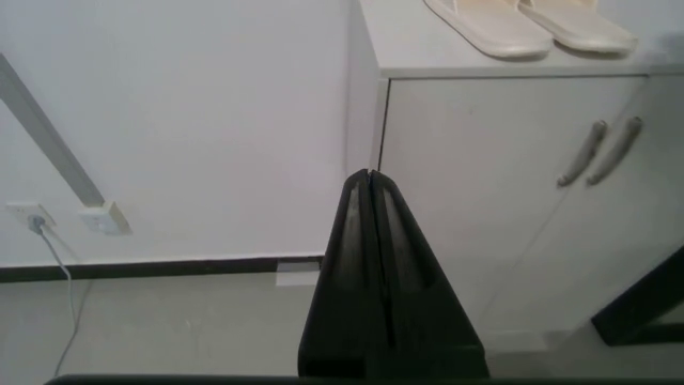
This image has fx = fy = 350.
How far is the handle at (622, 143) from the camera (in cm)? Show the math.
Real size ≈ 10.0 cm
Endpoints: (593, 185), (640, 119)
Size in pixels = sqrt((640 - 593)^2 + (185 - 119)^2) = 81 px
Depth = focal length * real size / size in pixels = 350 * 10.0 / 81 = 43.2 cm
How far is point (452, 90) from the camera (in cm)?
35.1
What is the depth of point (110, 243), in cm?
96.4
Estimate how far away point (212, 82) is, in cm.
66.0
